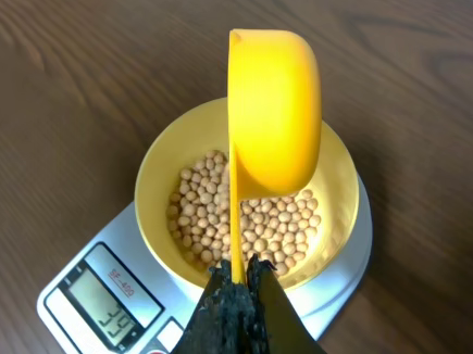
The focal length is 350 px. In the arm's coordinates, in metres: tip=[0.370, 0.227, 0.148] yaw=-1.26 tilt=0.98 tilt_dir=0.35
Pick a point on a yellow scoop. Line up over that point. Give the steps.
Yellow scoop: pixel (274, 110)
Spot straight below the gripper: (243, 349)
Offset right in the picture ≈ 0.013 m
Offset up in the picture ≈ 0.050 m
Picture right, in the arm's axes = (cos(yaw), sin(yaw)) = (cos(-1.26), sin(-1.26)) = (0.306, -0.952)
Picture up, in the arm's axes = (-sin(yaw), cos(yaw)) = (0.952, 0.306)
Move = offset right · picture right + offset up · picture up = 0.013 · (0.306, -0.952) + 0.050 · (0.952, 0.306) = (0.052, 0.003) m
New position = tip + move = (0.370, 0.227) + (0.052, 0.003) = (0.422, 0.230) m
Distance to move = √(0.052² + 0.003²) = 0.052 m
Already lined up (within 0.02 m)? 0.052 ≥ 0.02, so no
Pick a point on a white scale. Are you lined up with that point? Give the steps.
White scale: pixel (115, 308)
Spot straight below the gripper: (243, 349)
Offset right in the picture ≈ -0.082 m
Offset up in the picture ≈ 0.021 m
Picture right, in the arm's axes = (cos(yaw), sin(yaw)) = (cos(-1.26), sin(-1.26)) = (0.306, -0.952)
Picture up, in the arm's axes = (-sin(yaw), cos(yaw)) = (0.952, 0.306)
Move = offset right · picture right + offset up · picture up = -0.082 · (0.306, -0.952) + 0.021 · (0.952, 0.306) = (-0.005, 0.084) m
New position = tip + move = (0.370, 0.227) + (-0.005, 0.084) = (0.365, 0.311) m
Distance to move = √((-0.005)² + 0.084²) = 0.084 m
Lined up (within 0.02 m)? 0.084 ≥ 0.02, so no
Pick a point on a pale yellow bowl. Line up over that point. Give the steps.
Pale yellow bowl: pixel (195, 135)
Spot straight below the gripper: (243, 349)
Offset right in the picture ≈ -0.027 m
Offset up in the picture ≈ 0.114 m
Picture right, in the arm's axes = (cos(yaw), sin(yaw)) = (cos(-1.26), sin(-1.26)) = (0.306, -0.952)
Picture up, in the arm's axes = (-sin(yaw), cos(yaw)) = (0.952, 0.306)
Move = offset right · picture right + offset up · picture up = -0.027 · (0.306, -0.952) + 0.114 · (0.952, 0.306) = (0.100, 0.061) m
New position = tip + move = (0.370, 0.227) + (0.100, 0.061) = (0.470, 0.288) m
Distance to move = √(0.100² + 0.061²) = 0.117 m
Already lined up (within 0.02 m)? 0.117 ≥ 0.02, so no
